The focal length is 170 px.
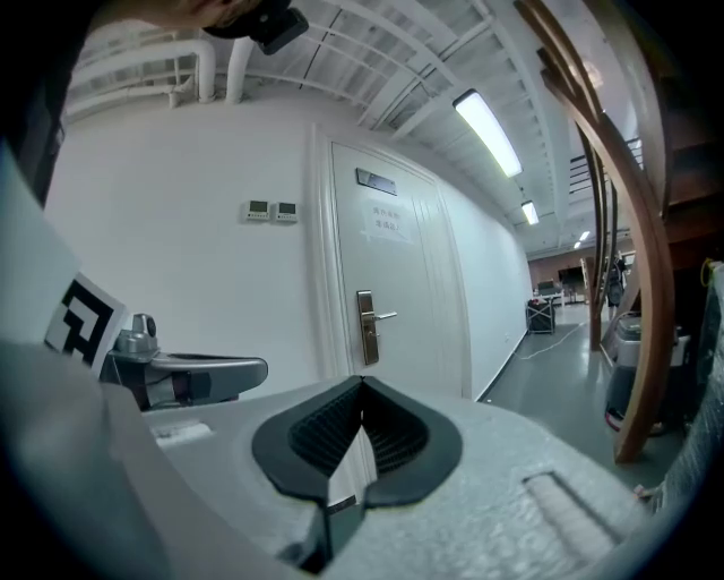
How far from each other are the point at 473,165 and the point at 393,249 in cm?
175.9

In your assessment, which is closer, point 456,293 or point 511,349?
point 456,293

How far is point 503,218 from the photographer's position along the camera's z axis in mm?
2430

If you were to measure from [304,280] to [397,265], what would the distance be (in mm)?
477

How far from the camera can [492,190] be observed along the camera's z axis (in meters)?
1.934

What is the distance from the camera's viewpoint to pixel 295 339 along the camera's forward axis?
564 millimetres

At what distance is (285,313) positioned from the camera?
559mm

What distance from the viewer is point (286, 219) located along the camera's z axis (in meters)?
0.591

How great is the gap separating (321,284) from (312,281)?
0.119 feet

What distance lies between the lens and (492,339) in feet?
4.753

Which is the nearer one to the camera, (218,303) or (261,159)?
(218,303)

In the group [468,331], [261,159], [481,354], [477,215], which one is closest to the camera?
[261,159]

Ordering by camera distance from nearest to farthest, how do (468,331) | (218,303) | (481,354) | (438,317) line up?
(218,303) → (438,317) → (468,331) → (481,354)

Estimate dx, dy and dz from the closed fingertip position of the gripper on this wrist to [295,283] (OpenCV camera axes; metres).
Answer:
(-0.235, -0.069, 0.483)

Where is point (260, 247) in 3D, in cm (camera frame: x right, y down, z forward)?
(-35.8, -14.2, 53.8)

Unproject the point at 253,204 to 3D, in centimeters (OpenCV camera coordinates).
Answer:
(-40.2, -30.9, 53.1)

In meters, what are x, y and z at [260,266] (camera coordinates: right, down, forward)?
(-0.350, -0.073, 0.532)

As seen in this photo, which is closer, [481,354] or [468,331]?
[468,331]

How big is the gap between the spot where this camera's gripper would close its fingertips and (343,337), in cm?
57.4

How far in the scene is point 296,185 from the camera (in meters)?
0.626

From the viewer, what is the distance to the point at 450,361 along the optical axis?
1.015 m

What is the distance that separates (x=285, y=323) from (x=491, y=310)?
181.9 centimetres

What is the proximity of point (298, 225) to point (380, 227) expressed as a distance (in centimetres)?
41.4

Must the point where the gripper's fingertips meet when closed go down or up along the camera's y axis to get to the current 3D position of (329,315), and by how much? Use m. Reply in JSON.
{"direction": "down", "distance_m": 0.051}

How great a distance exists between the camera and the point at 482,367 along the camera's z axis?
4.217ft

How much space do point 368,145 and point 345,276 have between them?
0.850m

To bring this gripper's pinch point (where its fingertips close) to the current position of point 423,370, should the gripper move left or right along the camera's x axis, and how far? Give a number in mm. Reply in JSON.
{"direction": "right", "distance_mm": 346}
